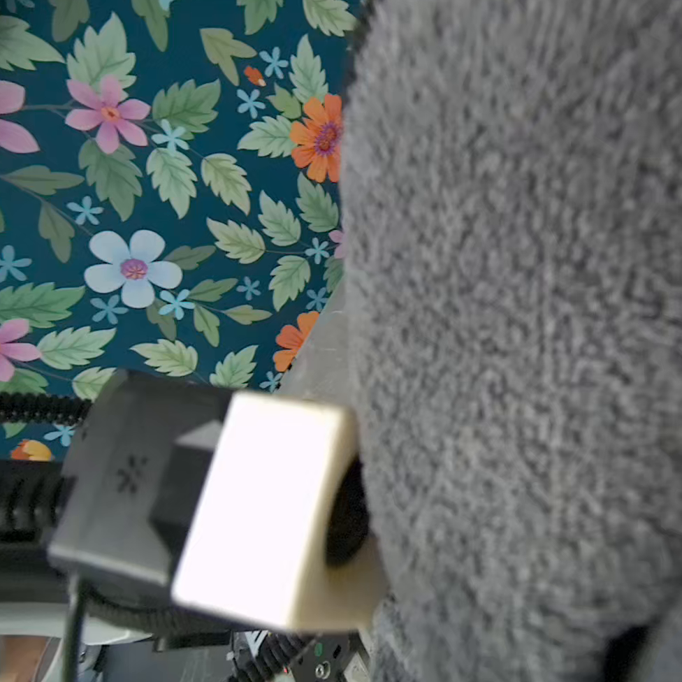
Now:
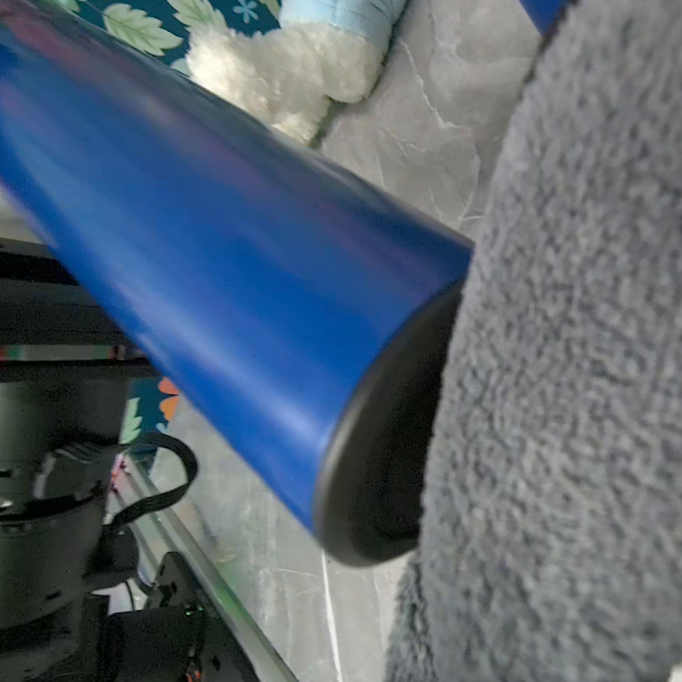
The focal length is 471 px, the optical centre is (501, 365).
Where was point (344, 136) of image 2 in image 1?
hidden
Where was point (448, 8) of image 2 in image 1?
hidden
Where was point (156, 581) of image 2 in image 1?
hidden
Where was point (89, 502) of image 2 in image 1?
hidden
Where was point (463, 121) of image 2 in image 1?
hidden
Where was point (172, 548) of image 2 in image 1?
hidden
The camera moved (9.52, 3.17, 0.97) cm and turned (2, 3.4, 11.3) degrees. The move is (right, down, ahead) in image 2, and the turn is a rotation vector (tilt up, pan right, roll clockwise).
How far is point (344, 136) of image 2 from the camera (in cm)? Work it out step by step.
In image 1: hidden, so can't triangulate
Depth ≈ 49.5 cm
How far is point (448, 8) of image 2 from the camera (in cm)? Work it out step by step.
In image 1: hidden, so can't triangulate
Depth ≈ 44.4 cm
